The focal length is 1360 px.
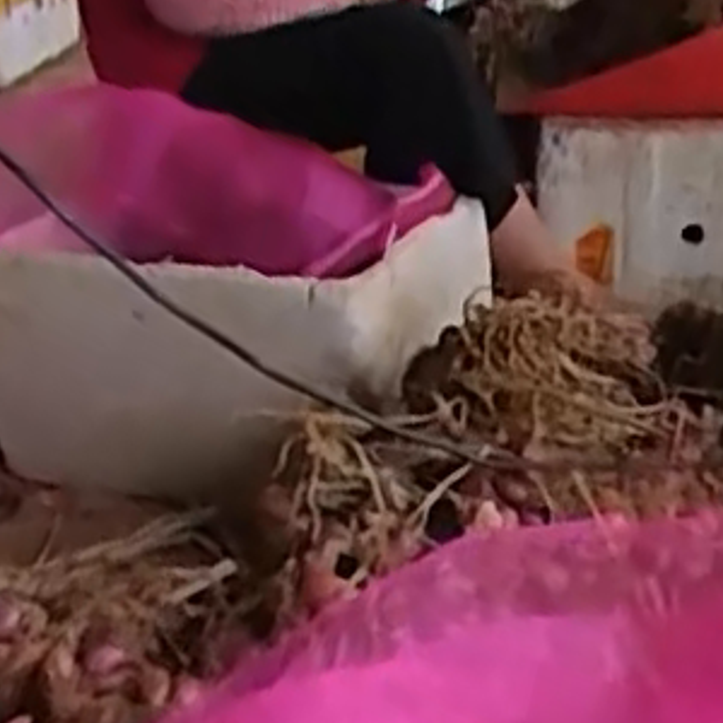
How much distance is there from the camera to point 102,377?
1.401 meters

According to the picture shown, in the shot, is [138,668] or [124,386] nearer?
[138,668]

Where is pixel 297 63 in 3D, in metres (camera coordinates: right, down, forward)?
(-0.075, -0.348, 1.584)

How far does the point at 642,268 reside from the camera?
1642mm

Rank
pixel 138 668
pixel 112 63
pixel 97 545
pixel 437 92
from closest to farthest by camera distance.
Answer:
pixel 138 668
pixel 97 545
pixel 437 92
pixel 112 63

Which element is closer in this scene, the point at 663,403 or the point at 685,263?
the point at 663,403

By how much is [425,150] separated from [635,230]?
27.6 cm

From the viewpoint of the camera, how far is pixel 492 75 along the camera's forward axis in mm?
1740

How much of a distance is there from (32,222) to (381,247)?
40.7 centimetres

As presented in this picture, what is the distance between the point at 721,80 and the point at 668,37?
8.4 cm

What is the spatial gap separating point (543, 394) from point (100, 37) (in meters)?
0.964

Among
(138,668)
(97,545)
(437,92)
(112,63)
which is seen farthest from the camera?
(112,63)

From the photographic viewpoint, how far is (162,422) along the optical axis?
4.514 feet

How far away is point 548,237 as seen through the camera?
62.44 inches

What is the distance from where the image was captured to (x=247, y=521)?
1.356 meters

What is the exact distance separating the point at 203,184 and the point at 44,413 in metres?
0.289

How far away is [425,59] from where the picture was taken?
1.467 meters

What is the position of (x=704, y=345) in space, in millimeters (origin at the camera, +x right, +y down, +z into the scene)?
(281, -12, 1100)

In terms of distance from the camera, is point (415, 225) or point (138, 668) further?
point (415, 225)

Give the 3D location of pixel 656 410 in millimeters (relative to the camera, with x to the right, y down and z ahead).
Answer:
(237, 40, 1086)

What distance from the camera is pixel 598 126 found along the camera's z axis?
1.547m

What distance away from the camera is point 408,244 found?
1414mm

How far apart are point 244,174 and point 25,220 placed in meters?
0.252
